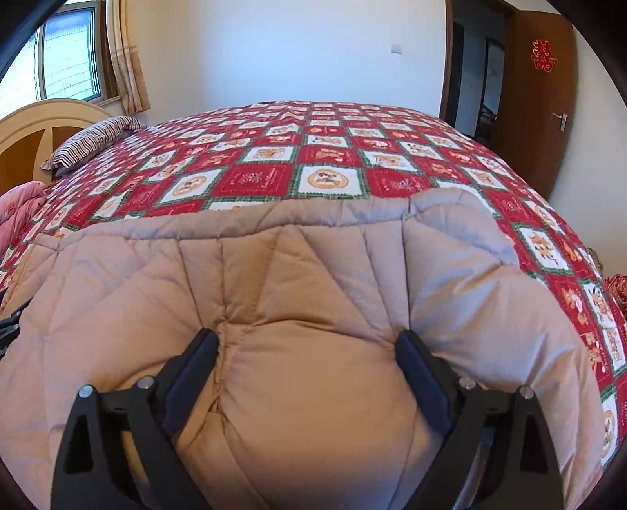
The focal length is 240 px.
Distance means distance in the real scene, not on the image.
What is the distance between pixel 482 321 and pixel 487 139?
13.889ft

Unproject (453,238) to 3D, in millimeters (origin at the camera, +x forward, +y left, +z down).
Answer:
(109, -78, -16)

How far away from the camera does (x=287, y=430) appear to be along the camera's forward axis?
2.65 inches

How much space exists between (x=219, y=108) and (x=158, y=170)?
1.71 m

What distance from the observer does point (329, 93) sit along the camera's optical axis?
4.987ft

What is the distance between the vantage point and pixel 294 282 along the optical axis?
0.345 ft

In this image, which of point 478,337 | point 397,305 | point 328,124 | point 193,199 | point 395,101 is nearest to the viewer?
point 478,337

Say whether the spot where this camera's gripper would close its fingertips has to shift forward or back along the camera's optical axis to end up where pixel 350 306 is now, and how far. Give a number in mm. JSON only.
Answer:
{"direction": "back", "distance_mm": 29}

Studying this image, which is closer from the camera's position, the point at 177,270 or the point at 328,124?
the point at 177,270

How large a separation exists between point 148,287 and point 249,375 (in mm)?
66

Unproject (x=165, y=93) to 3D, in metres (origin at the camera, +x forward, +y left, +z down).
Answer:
(1.359, 1.186, -1.469)

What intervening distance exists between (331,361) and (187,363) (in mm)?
54

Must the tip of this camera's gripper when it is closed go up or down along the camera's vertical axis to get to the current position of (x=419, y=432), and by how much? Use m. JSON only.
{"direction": "down", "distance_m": 0.021}

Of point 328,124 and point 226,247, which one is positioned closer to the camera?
point 226,247

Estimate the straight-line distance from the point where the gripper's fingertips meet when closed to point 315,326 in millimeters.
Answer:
35

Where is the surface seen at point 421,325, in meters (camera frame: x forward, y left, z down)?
(0.098, -0.052, 0.026)

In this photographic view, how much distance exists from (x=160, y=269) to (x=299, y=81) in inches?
77.86

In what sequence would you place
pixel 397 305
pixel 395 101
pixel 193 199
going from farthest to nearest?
pixel 395 101 → pixel 193 199 → pixel 397 305

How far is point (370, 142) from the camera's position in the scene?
1.360 ft

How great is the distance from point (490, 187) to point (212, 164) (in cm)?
45.6

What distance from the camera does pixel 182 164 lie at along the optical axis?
0.37m

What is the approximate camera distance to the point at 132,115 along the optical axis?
3.917 ft

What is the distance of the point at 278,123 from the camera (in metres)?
0.54

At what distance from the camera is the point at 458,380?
63 mm

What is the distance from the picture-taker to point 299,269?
0.353 feet

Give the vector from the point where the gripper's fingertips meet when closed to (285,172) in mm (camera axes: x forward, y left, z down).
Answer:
(171, 28, -163)
